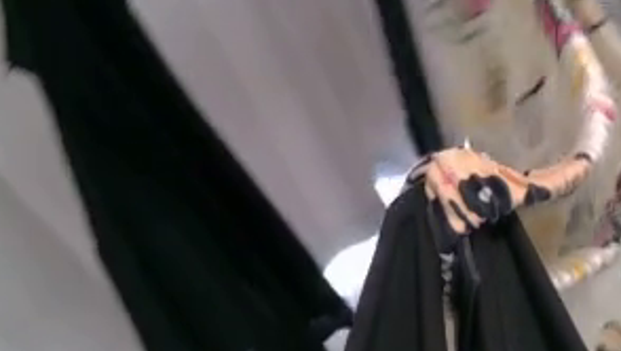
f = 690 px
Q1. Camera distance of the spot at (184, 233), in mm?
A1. 609 millimetres

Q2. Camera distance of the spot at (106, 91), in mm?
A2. 548 millimetres

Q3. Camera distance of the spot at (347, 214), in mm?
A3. 1372 millimetres

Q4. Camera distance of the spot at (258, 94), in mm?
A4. 1150 millimetres

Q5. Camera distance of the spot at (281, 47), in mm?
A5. 1147 millimetres

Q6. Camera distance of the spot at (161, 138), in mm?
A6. 595 millimetres

